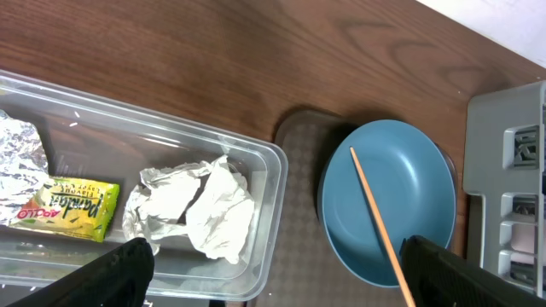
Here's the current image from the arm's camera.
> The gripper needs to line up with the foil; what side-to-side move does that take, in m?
0.228 left
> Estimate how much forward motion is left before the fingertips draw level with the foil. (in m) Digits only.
0.149
